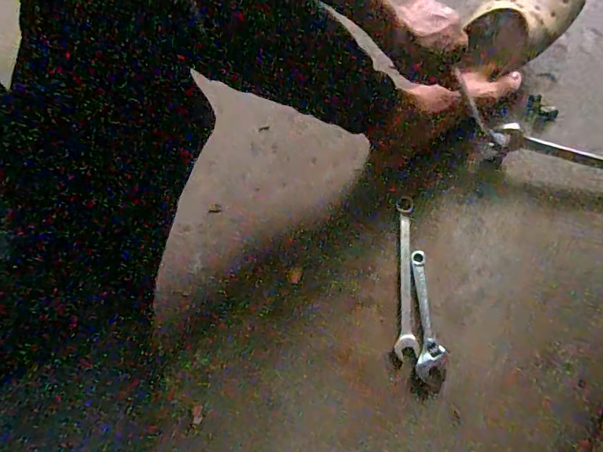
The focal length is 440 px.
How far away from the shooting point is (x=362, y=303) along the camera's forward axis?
0.547 metres

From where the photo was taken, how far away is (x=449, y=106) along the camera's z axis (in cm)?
53.0

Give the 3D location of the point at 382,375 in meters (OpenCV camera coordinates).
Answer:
(0.091, 0.168, 0.498)

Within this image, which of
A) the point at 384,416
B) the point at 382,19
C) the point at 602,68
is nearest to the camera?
the point at 382,19

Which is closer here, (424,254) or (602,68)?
(424,254)

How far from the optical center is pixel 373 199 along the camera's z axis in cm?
58.2

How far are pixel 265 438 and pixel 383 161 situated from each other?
1.159 ft

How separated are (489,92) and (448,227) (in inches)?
6.83

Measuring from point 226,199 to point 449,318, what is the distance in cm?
32.0

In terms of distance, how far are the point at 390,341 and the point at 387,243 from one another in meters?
0.124

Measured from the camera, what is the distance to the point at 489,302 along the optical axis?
538mm

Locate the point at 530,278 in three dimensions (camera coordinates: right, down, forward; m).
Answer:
(0.285, 0.065, 0.544)

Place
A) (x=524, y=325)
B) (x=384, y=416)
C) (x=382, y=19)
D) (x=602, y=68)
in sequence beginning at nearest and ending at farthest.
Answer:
(x=382, y=19) < (x=384, y=416) < (x=524, y=325) < (x=602, y=68)

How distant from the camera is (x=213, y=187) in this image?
1.945ft

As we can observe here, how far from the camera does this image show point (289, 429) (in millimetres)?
436

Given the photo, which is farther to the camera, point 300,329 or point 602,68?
point 602,68

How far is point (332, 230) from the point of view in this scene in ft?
1.916

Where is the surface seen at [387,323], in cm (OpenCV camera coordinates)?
(10.4, 11.8, 53.3)

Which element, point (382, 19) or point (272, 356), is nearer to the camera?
point (382, 19)

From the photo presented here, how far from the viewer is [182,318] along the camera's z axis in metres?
0.503

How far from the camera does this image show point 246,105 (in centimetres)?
62.0

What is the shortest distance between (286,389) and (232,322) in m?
0.100

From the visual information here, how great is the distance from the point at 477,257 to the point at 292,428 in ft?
1.000
